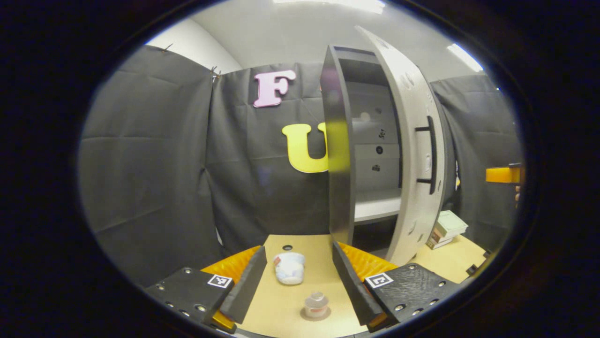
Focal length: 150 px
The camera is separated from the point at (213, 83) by 81.6 centimeters.
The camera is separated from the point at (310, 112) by 85.8 centimeters.
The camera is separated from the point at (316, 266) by 55.6 centimeters.
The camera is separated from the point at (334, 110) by 46.5 centimeters.
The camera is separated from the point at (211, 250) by 68.0 centimeters.
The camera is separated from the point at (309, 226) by 88.9 centimeters.
